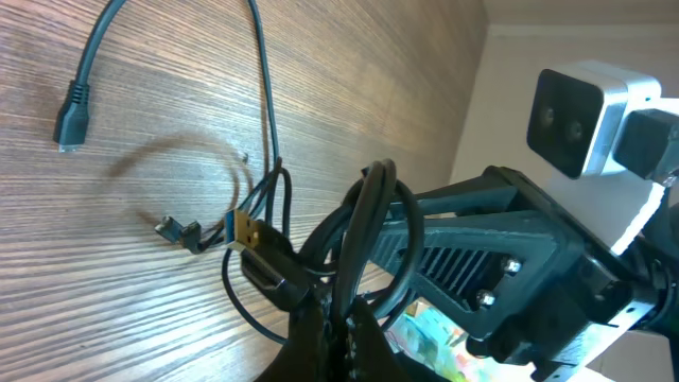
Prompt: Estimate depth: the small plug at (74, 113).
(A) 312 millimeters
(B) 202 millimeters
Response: (B) 202 millimeters

